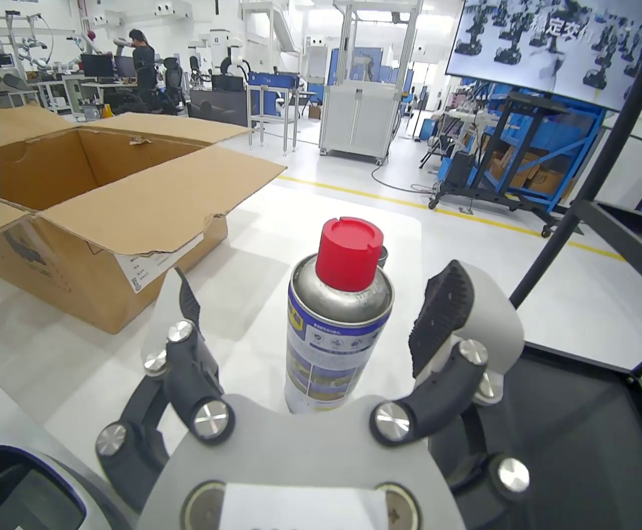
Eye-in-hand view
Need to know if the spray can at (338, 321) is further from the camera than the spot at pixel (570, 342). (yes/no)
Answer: No
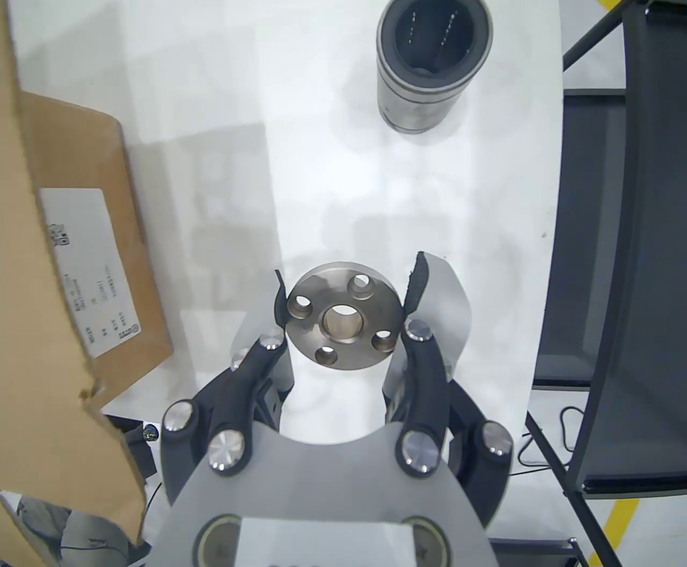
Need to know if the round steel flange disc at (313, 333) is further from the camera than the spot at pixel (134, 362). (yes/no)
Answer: No
